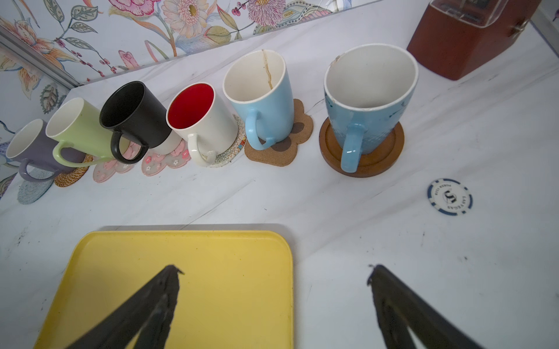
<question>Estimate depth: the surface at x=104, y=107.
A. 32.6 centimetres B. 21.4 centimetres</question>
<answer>A. 32.6 centimetres</answer>
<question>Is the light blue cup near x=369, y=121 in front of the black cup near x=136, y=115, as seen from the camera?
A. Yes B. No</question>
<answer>A. Yes</answer>
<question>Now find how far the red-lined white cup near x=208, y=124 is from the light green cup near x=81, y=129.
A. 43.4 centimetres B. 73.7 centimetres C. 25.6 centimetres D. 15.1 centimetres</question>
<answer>C. 25.6 centimetres</answer>
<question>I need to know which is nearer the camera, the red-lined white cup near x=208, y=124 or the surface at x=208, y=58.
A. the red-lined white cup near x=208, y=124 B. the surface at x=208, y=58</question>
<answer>A. the red-lined white cup near x=208, y=124</answer>
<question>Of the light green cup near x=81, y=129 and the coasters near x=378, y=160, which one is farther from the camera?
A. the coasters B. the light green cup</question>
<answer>B. the light green cup</answer>
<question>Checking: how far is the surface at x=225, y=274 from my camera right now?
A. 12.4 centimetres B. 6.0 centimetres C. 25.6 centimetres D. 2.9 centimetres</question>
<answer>C. 25.6 centimetres</answer>
